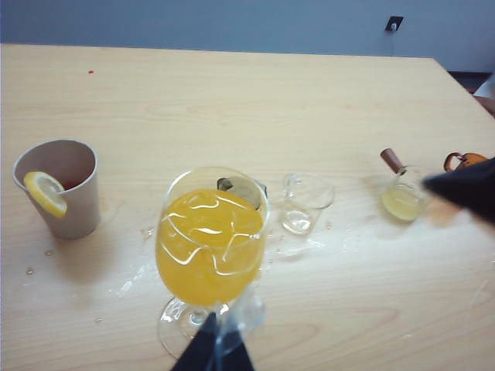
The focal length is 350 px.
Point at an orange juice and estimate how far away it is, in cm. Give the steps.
Position in the image: (210, 245)
Endpoints: (202, 305), (216, 190)
Size in pixels = √((216 − 202)² + (305 − 190)²) = 116 px
Actual size ≈ 8.1 cm
Depth = focal length × actual size / size in pixels = 350 × 8.1 / 116 = 24.4 cm
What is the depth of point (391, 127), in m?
0.667
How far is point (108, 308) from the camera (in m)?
0.358
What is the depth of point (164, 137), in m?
0.535
